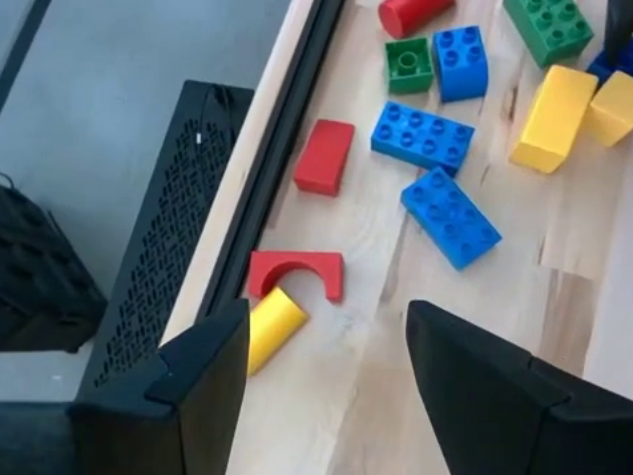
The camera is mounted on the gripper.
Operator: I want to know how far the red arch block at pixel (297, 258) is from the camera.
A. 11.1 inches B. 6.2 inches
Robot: A. 11.1 inches
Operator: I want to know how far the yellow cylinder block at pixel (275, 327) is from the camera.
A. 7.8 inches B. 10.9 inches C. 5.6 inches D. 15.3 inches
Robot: B. 10.9 inches
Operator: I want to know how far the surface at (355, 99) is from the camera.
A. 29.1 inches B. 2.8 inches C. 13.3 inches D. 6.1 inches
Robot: C. 13.3 inches
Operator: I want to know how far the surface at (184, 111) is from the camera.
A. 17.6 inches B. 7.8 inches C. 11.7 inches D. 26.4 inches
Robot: D. 26.4 inches
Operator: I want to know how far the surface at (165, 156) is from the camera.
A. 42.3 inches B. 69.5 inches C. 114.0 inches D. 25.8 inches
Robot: D. 25.8 inches
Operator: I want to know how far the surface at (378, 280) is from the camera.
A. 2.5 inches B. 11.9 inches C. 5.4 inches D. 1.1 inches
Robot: B. 11.9 inches
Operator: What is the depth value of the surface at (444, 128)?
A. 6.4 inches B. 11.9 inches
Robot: B. 11.9 inches
